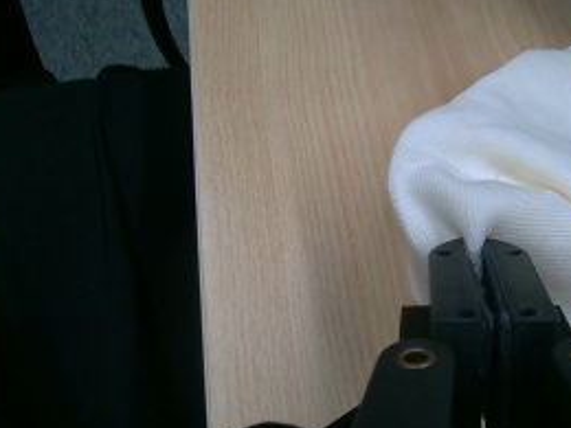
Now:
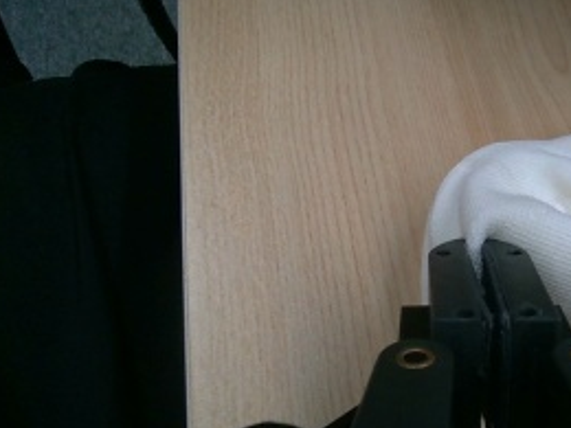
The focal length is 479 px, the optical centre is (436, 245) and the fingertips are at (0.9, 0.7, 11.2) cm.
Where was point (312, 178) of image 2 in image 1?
[307, 145]
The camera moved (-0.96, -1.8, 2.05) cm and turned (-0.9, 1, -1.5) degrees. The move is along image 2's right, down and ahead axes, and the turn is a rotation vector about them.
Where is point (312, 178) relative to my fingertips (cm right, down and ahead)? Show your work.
Same point in image 1: (307, 145)
Lens distortion: small
With the camera's turn undone = (307, 145) rotated by (0.9, -1, 1.5) degrees = (300, 133)
Disparity in y = 133 - 178 = -45 px
Pixels from centre = 133 - 245 = -112 px
Depth = (focal length × move down - pixels from centre × move ahead) / disparity = (479 × (-1.8) - (-112) × 2.05) / (-45) = (-862.2 - (-229.6)) / (-45) = -632.6 / (-45) = 14.1 cm
Right of the camera = (x - centre x) × depth / focal length = (312 - 436) × 14.1 / 479 = -3.7 cm
Down from the camera = (y - centre y) × depth / focal length = (178 - 245) × 14.1 / 479 = -2.0 cm
Offset = (right, down, depth) - fingertips = (-3.7, -2.0, 14.1) - (0.9, 0.7, 11.2) = (-4.6, -2.7, 2.9) cm
If I closed now, would that point be between the fingertips? no
